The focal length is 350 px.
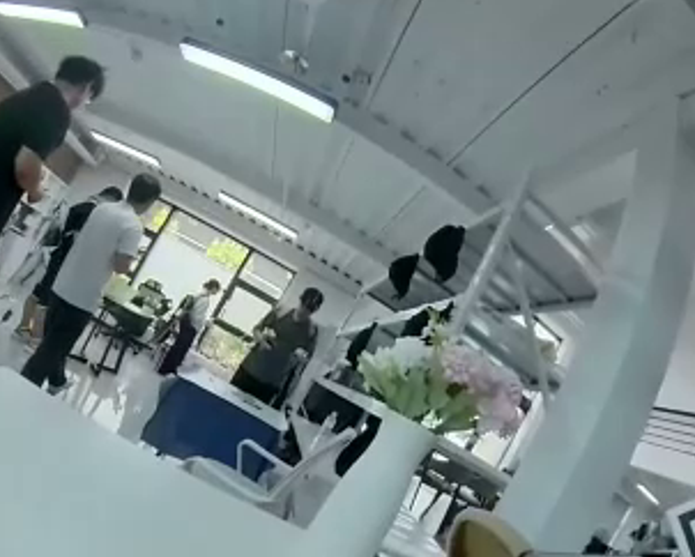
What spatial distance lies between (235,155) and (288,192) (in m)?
0.791

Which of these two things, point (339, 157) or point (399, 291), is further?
point (339, 157)

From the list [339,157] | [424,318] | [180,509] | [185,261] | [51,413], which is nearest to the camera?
[180,509]

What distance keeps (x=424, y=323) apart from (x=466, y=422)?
72.1 centimetres

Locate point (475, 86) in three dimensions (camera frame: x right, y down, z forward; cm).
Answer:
(75.1, -118.0, 206.6)

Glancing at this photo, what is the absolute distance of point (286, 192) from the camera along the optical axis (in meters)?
4.391

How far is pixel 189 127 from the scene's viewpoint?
13.332 feet

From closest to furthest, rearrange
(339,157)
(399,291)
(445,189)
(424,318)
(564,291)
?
(424,318) → (564,291) → (399,291) → (445,189) → (339,157)

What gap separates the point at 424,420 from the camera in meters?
0.375

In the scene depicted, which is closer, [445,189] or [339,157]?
[445,189]

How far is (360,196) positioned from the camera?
3881mm

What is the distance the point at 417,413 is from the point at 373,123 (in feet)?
8.879

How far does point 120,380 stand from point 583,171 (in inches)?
160.90

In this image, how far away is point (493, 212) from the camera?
1.327 m

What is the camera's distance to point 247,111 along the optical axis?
338.8 cm

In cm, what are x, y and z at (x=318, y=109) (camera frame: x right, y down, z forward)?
(-17.5, -113.1, 235.1)

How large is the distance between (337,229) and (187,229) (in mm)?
1899

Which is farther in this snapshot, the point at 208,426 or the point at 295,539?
the point at 208,426

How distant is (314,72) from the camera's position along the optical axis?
8.463 ft

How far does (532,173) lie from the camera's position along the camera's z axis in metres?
1.236

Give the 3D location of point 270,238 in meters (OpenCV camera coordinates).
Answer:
(-0.968, -0.533, 4.500)

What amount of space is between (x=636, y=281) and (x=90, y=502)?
148.9cm

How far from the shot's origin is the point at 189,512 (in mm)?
339
